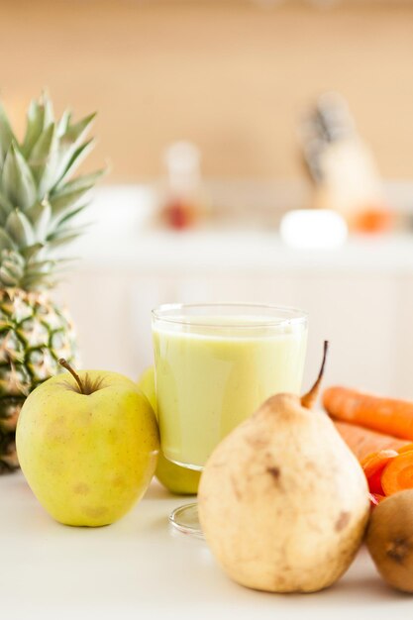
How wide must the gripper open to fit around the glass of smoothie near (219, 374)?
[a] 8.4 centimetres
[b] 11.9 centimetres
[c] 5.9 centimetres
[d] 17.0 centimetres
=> a
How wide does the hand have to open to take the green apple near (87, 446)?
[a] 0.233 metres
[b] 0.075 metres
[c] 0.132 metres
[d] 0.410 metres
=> b
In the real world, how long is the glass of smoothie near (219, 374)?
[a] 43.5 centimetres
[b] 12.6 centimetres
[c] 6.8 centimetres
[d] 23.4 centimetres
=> b
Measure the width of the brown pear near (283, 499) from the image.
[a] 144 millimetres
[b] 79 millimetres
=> b
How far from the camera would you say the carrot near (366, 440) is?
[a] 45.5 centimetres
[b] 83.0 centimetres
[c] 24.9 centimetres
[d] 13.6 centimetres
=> b
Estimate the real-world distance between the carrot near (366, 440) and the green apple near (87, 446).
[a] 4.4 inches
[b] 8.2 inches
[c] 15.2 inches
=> b
